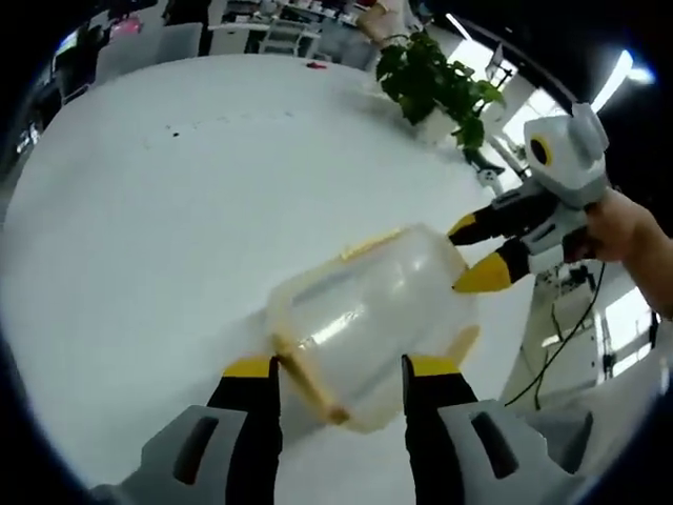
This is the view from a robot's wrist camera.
1. Say the depth of the surface at (174,188). Measure in mm.
Around 194 mm.
2. Depth of the surface at (446,113) from the viewer in mm?
Around 428 mm.
3. Work out how far the surface at (427,222) is from the camera's viewpoint. Measure in mm.
Around 337 mm.
